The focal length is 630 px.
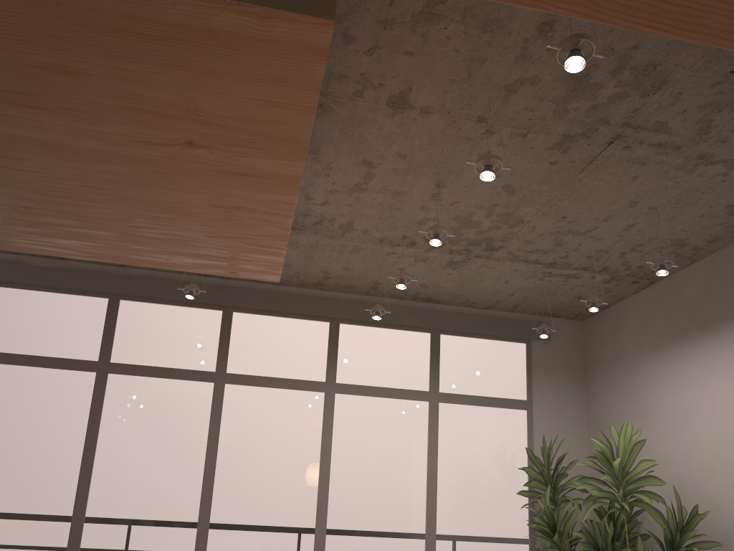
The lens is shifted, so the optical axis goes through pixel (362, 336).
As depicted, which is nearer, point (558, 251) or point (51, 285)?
point (558, 251)

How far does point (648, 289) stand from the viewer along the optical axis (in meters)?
5.64

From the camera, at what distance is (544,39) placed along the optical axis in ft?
9.20

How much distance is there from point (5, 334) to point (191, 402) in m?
1.70

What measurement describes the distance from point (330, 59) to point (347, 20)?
10.5 inches

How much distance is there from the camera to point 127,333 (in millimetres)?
5730

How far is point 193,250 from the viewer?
11.0 ft

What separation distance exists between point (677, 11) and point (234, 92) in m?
1.36

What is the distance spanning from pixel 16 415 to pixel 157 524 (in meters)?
1.51

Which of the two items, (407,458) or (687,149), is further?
(407,458)

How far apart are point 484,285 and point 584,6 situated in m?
4.03

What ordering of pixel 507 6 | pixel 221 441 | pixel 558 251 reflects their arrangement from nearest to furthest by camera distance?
pixel 507 6, pixel 558 251, pixel 221 441

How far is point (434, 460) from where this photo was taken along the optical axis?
5.99m

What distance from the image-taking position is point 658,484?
4.41 meters

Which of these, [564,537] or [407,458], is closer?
[564,537]

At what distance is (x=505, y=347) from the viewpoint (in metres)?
6.43

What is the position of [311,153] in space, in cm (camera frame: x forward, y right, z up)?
(381, -31, 111)

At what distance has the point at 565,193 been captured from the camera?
4.11 meters

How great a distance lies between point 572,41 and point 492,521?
4638 millimetres

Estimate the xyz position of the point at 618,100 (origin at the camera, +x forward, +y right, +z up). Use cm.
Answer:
(318, 129, 119)

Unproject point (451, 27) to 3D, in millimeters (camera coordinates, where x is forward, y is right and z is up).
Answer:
(2767, 393, 1352)

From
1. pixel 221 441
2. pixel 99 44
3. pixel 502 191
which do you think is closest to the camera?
pixel 99 44

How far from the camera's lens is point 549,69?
118 inches
